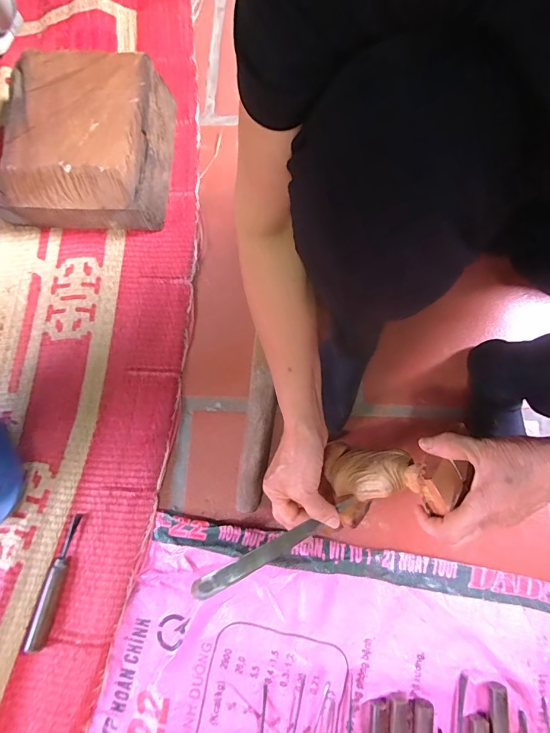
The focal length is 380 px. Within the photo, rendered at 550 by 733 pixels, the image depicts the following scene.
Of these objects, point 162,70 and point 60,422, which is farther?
point 162,70

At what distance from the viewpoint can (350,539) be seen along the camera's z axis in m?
0.503

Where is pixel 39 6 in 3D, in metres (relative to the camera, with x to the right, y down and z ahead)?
(-0.471, -0.720, 0.758)

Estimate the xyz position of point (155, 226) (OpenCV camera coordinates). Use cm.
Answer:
(-19.6, -23.1, 62.4)

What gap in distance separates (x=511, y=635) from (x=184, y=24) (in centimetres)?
112.3

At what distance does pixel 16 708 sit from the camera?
1.524ft

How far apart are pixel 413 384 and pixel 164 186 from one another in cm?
51.0

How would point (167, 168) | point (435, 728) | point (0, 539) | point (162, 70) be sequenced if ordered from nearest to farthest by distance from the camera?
point (435, 728) → point (0, 539) → point (167, 168) → point (162, 70)

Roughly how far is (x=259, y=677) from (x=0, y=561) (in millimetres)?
373

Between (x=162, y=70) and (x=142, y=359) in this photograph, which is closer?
(x=142, y=359)

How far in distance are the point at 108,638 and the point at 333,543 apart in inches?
12.13

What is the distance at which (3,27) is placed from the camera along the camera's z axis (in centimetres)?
72.3

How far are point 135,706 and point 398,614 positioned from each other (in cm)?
34.2

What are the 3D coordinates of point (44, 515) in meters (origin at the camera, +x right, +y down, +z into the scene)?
(-0.318, 0.205, 0.522)

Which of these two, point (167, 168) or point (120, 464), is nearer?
point (120, 464)

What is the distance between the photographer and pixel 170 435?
1.809ft

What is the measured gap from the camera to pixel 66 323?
0.599 m

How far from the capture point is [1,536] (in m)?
0.529

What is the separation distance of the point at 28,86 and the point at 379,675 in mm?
987

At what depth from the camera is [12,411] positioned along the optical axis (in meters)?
0.575

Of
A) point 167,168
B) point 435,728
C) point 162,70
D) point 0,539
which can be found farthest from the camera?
point 162,70

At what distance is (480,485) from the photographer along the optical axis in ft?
1.082

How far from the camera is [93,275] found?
621 mm
